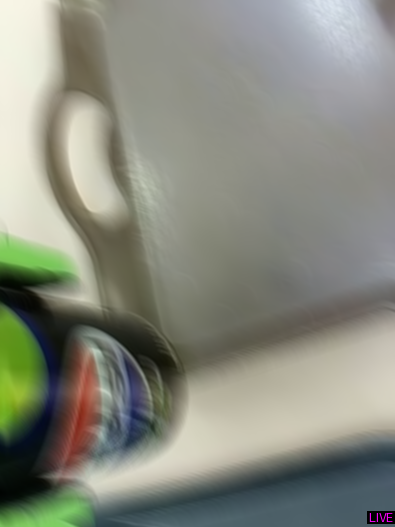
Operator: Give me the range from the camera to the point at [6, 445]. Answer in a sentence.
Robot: From the lens, the point at [6, 445] is about 111 millimetres away.
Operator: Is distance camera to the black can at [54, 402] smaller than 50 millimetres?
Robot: no
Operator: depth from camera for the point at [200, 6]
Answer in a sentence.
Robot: The depth of the point at [200, 6] is 347 millimetres.
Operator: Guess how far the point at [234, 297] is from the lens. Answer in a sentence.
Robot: The point at [234, 297] lies at roughly 296 millimetres from the camera.
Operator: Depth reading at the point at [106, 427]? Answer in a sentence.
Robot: Looking through the camera, the point at [106, 427] is about 148 millimetres away.
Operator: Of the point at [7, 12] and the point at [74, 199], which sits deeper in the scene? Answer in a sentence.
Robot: Checking the point at [7, 12] against the point at [74, 199], the farther from the camera turns out to be the point at [7, 12].
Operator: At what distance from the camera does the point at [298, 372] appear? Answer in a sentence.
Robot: In camera coordinates, the point at [298, 372] has a depth of 279 millimetres.
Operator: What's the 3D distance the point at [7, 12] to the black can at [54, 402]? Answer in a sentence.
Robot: Measured point to point, the point at [7, 12] and the black can at [54, 402] are 418 millimetres apart.
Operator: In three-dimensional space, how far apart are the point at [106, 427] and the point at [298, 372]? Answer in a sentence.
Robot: The distance separating the point at [106, 427] and the point at [298, 372] is roughly 149 millimetres.
